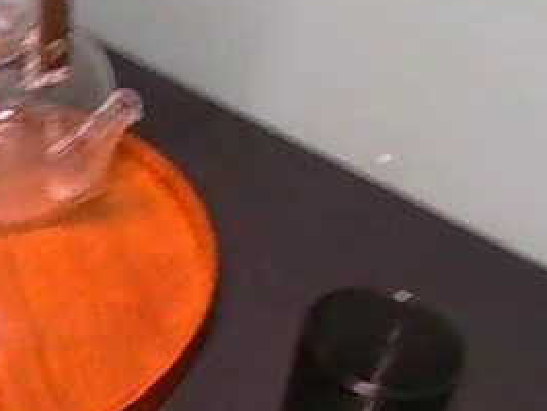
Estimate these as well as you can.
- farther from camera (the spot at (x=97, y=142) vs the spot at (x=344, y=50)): spot at (x=344, y=50)
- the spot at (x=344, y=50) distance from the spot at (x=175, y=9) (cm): 15
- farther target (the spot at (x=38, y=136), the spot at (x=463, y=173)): spot at (x=463, y=173)
